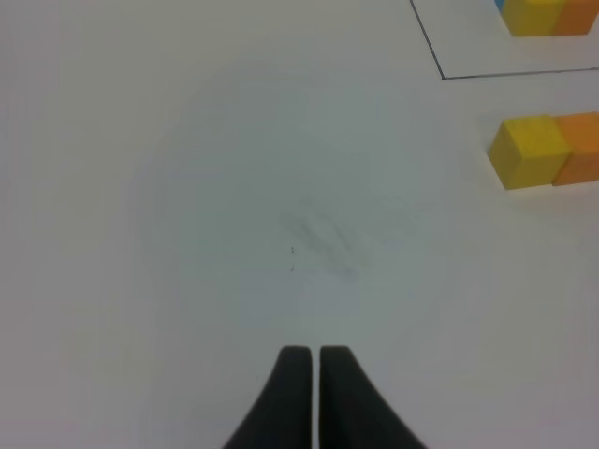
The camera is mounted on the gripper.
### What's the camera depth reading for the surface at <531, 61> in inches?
about 18.9in

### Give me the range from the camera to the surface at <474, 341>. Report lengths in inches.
about 13.1in

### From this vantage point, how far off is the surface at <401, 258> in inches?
about 14.3in

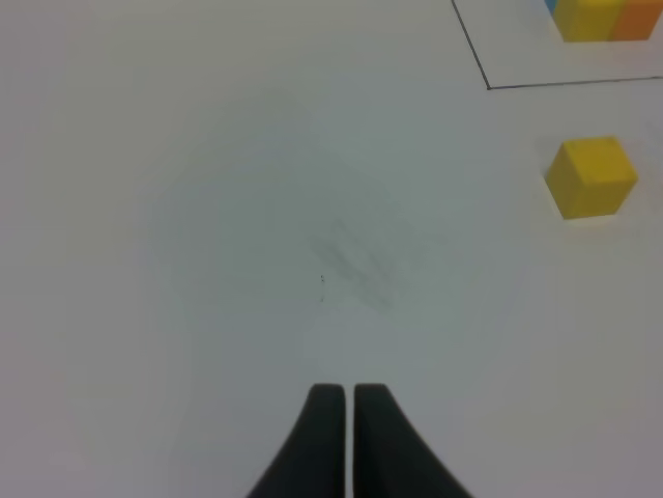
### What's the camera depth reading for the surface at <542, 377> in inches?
about 13.1in

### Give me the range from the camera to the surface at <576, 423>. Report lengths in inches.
about 12.6in

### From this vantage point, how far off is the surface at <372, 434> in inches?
about 3.8in

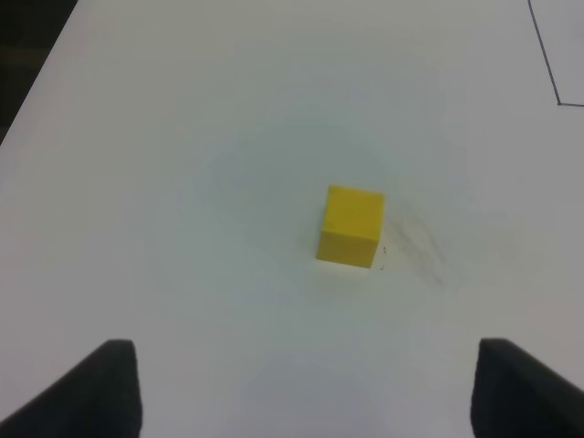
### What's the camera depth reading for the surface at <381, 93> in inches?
about 17.4in

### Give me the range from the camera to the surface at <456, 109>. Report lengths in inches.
about 17.1in

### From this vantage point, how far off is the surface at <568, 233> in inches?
about 14.7in

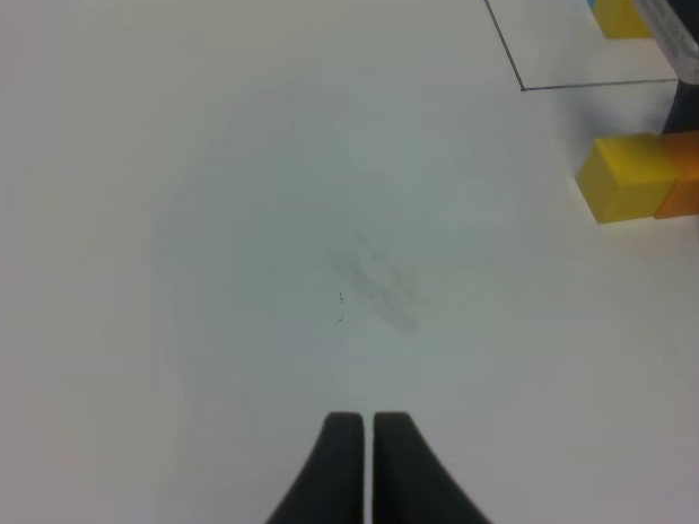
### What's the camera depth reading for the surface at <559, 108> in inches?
about 17.9in

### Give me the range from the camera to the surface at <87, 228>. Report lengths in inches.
about 15.0in

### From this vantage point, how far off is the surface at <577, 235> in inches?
about 15.5in

